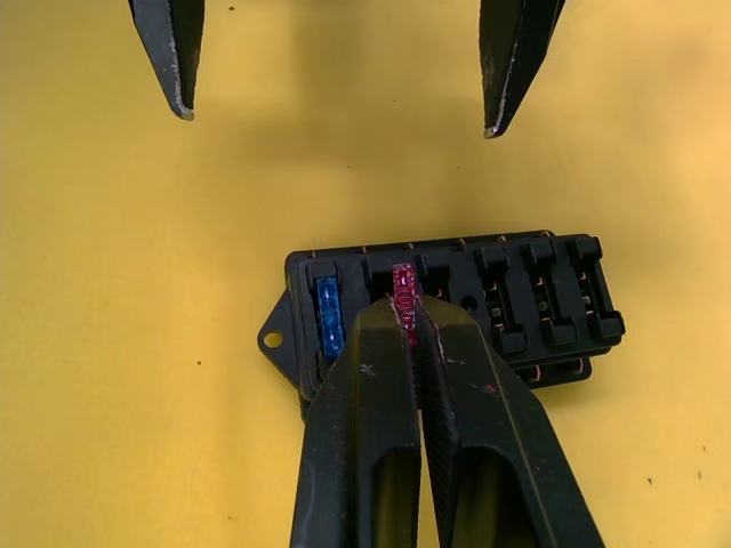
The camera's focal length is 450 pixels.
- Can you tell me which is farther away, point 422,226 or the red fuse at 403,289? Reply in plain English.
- Point 422,226, I'd say.
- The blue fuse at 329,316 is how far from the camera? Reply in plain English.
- 0.115 meters from the camera.
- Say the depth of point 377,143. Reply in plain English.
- I'd estimate 0.156 meters.
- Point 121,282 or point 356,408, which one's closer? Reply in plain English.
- That would be point 356,408.
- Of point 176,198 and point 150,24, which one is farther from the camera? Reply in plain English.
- It would be point 176,198.
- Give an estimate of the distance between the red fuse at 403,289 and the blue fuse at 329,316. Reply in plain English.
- My estimate is 0.026 meters.
